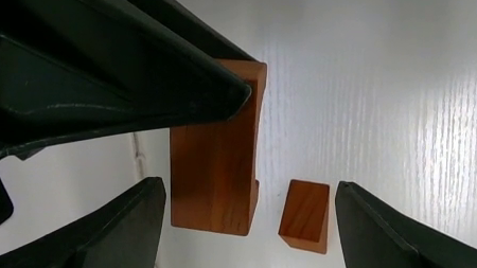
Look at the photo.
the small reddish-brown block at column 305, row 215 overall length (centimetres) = 4.8
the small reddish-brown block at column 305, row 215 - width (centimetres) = 3.2
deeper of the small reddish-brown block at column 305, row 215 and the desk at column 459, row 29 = small reddish-brown block
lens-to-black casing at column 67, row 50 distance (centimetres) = 12.5
